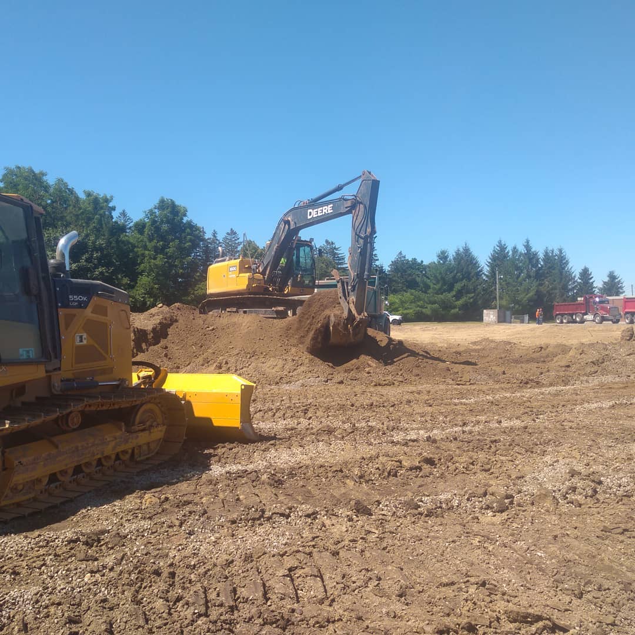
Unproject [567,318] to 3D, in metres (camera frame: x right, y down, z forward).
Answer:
(22.51, 0.13, 48.94)

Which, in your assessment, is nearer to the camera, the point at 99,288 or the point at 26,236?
the point at 26,236

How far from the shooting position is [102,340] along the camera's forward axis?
6086 mm

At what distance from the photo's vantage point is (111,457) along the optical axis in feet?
19.2

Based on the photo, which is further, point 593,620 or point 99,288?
point 99,288

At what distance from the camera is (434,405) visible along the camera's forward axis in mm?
10266

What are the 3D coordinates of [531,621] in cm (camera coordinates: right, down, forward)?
(124, 176, 314)

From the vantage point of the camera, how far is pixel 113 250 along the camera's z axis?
3133cm

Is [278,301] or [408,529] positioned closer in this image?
[408,529]

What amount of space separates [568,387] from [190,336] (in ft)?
35.0

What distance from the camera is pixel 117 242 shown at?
32.2 metres

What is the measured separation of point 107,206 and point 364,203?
2511cm

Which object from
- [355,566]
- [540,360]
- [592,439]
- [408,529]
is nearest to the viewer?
[355,566]

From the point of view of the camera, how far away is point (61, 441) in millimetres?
5117

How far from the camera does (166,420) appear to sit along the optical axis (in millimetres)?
6859

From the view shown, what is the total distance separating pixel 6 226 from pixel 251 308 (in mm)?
13621

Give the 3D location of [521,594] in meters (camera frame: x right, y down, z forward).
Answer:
(1.29, 1.75, 3.44)

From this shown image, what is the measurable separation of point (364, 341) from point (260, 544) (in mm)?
12257

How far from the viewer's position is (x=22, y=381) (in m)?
4.70

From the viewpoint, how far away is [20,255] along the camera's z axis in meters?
4.76

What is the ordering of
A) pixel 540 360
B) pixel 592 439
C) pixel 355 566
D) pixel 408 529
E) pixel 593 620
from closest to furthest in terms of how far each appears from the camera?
pixel 593 620 < pixel 355 566 < pixel 408 529 < pixel 592 439 < pixel 540 360

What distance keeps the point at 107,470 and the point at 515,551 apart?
4.06 meters

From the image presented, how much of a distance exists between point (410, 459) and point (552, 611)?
3.24 m
